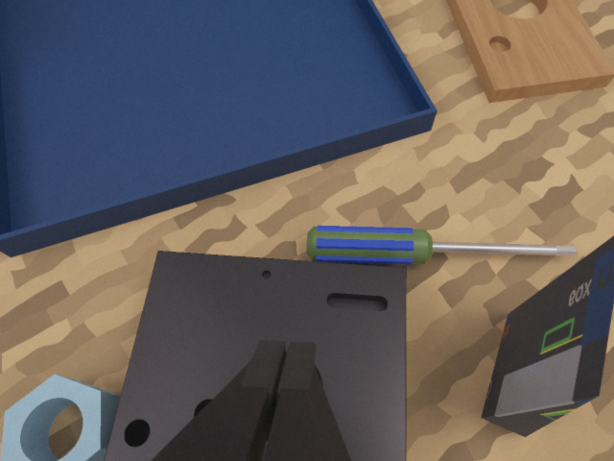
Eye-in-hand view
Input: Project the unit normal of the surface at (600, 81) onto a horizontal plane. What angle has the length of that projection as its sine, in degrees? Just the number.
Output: 90
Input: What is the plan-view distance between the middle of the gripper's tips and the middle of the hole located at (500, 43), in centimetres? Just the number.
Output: 24.2
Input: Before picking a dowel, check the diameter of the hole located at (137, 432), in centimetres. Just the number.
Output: 1.0
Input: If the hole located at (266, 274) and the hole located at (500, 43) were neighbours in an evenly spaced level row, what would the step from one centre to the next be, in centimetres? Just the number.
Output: 21.3
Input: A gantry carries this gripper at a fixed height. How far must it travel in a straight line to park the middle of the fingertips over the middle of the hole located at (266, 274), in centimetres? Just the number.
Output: 4.7
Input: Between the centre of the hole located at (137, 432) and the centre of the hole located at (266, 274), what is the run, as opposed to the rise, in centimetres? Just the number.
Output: 8.0
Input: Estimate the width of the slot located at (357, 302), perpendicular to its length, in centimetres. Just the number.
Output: 0.7
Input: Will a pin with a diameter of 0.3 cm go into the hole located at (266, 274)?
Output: yes
